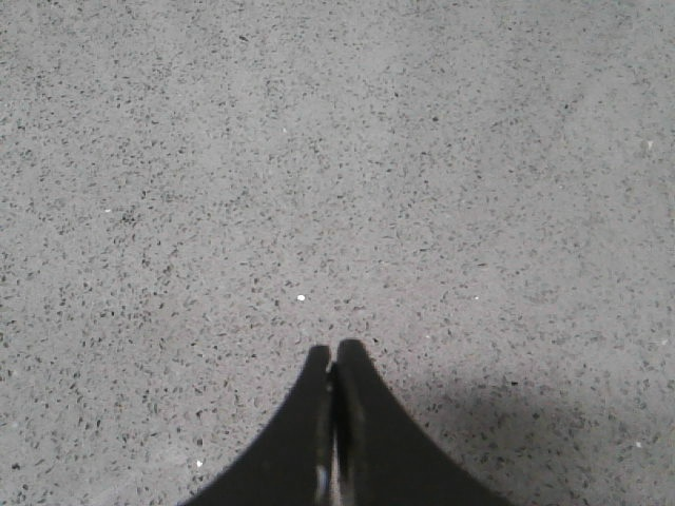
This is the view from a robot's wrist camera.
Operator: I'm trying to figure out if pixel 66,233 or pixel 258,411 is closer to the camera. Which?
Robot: pixel 258,411
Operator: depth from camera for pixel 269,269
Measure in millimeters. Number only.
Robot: 241
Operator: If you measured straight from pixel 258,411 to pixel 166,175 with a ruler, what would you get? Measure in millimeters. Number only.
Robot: 128
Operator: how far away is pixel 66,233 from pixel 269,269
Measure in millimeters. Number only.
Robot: 99
